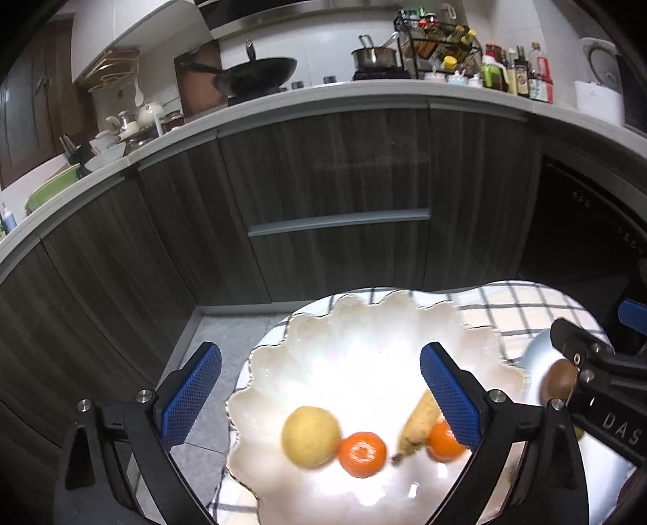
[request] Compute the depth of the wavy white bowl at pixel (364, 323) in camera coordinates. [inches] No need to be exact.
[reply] 12 in
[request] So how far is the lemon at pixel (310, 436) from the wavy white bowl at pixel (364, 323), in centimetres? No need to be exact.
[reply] 15 cm
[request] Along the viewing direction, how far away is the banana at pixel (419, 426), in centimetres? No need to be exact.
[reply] 19 cm
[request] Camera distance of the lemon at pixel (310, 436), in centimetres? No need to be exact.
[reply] 19 cm
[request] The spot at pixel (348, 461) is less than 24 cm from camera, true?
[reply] yep
